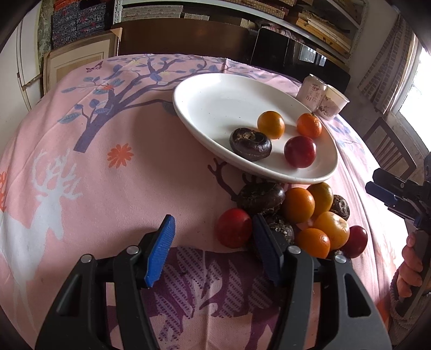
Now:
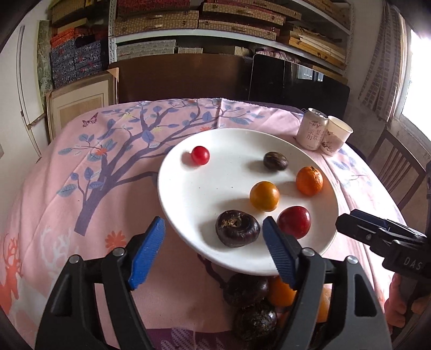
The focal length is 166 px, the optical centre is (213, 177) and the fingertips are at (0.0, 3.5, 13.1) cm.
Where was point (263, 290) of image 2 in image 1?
[280, 197]
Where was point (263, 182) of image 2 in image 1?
[270, 112]
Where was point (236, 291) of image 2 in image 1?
[253, 194]
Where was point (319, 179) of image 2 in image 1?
[318, 125]
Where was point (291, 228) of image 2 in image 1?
[299, 154]
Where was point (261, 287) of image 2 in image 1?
[278, 193]
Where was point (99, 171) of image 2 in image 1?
[106, 101]
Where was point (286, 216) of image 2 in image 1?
[293, 143]
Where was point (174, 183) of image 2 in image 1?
[186, 105]
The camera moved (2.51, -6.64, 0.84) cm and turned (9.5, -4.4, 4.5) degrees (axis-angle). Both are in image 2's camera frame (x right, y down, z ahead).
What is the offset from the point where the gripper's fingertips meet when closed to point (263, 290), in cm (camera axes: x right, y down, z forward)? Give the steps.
Same point in image 1: (280, 197)
Lens distortion: too large to triangulate
Estimated depth: about 11.2 cm
Right of the camera: about 4.2 cm
Down from the camera: about 9.6 cm
From the fingertips = (right, down, depth) - fingertips = (4.2, 9.6, 11.2) - (0.0, 3.5, 13.1) = (4.2, 6.1, -1.9) cm
Between the fingers? no
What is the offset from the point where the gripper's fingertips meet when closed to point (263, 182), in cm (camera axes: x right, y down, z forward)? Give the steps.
Same point in image 1: (270, 112)
Lens distortion: too large to triangulate
Estimated depth: about 19.3 cm
Right of the camera: about 6.0 cm
Down from the camera: about 0.7 cm
From the fingertips = (right, down, depth) - fingertips = (6.0, 0.7, 19.3) - (0.0, 3.5, 13.1) = (6.0, -2.8, 6.2) cm
Between the fingers? no
